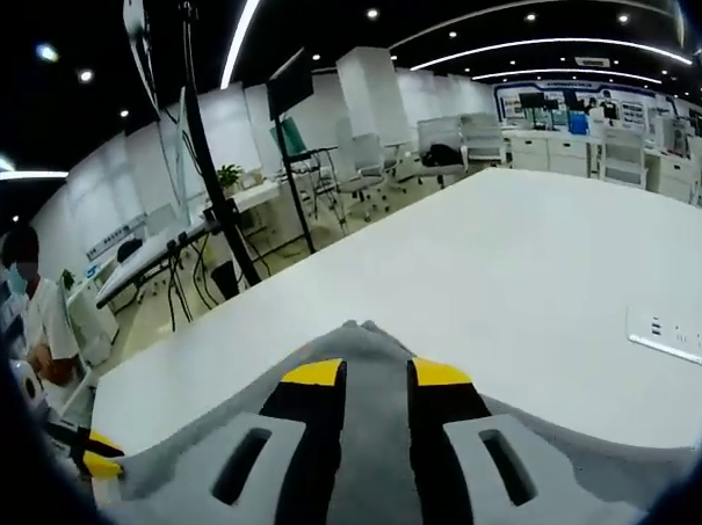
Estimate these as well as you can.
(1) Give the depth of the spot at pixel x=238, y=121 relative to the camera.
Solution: 357.8 centimeters
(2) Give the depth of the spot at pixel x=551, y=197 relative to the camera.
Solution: 38.2 centimeters
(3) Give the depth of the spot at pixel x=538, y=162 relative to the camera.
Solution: 166.2 centimeters
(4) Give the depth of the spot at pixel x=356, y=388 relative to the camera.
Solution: 17.7 centimeters
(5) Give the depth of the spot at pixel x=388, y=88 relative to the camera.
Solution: 332.7 centimeters
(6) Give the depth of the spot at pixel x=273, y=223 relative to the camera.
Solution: 272.1 centimeters
